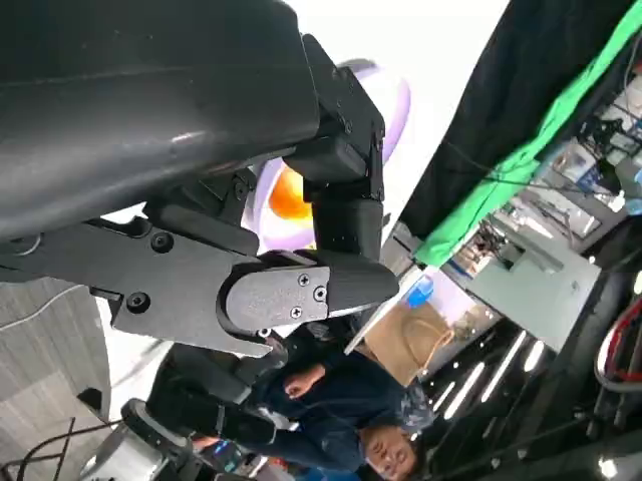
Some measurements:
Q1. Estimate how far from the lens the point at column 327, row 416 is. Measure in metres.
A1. Roughly 1.534m from the viewpoint.

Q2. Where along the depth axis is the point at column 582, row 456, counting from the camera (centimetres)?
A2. Its depth is about 311.9cm.

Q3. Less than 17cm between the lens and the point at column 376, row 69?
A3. no

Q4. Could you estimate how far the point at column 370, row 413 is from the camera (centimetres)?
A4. That's 149.9cm.

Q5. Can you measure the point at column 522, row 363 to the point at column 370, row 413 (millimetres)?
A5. It's about 3916mm.

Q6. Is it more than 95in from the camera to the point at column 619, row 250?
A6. yes

